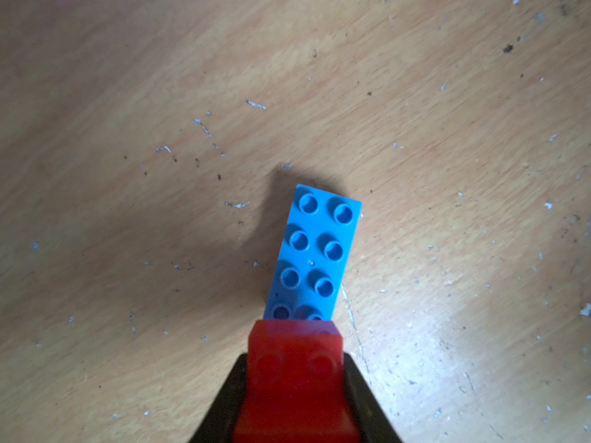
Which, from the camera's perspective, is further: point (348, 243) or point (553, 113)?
point (553, 113)

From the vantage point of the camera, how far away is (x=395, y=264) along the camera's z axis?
0.447 ft

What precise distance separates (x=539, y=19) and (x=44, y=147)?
0.880 ft

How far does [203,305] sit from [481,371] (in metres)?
0.16

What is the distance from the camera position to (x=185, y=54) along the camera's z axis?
0.13m

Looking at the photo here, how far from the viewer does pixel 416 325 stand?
0.14 meters

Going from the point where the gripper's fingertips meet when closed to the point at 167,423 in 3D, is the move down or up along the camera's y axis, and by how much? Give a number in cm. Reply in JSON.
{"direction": "down", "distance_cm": 5.4}

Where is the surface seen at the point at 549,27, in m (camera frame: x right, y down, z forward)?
(0.134, -0.096, 0.135)

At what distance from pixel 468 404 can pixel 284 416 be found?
5.14 inches

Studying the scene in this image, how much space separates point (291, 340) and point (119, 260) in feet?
0.36

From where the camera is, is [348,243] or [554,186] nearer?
[348,243]

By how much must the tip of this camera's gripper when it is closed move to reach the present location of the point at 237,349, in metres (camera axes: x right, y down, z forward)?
(-0.029, 0.014, 0.040)

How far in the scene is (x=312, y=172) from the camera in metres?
0.13

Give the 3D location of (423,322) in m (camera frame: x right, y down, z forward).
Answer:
(0.070, 0.052, 0.138)

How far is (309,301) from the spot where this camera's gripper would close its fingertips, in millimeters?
28

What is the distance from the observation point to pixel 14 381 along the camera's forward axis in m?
0.13

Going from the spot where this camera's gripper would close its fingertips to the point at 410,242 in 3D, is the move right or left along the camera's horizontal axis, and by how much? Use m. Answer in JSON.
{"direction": "right", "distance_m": 0.064}

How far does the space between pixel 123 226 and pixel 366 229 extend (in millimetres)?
130

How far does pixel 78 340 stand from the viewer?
0.13m

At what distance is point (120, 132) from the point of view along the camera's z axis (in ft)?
0.42

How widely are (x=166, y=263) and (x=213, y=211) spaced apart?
36 millimetres

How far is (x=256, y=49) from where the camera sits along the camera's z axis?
13.0 cm

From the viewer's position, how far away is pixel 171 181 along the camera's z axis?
5.13 inches

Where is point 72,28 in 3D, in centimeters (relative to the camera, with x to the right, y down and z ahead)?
(-11.6, -9.4, 12.6)
